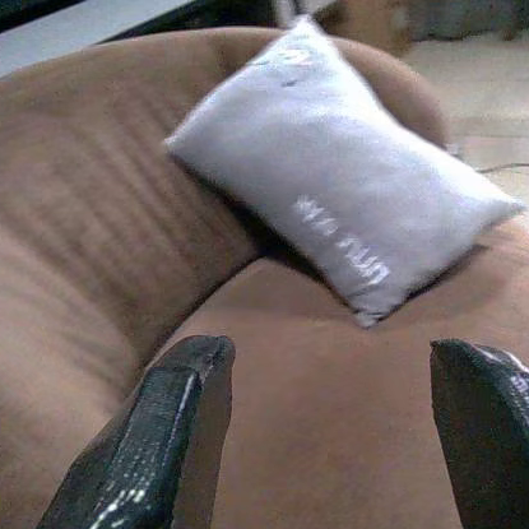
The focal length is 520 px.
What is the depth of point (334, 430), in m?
0.528
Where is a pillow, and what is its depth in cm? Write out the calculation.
Position in the image: (293, 134)
Edge pixels: (286, 238), (393, 119)
Size in the image = √((393 - 286)² + (238 - 119)²) = 160 px
Real size ≈ 20.7 cm
Distance = focal length · real size / size in the image = 520 · 20.7 / 160 = 67.3 cm
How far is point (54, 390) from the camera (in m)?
0.512
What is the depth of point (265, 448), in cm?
53.6
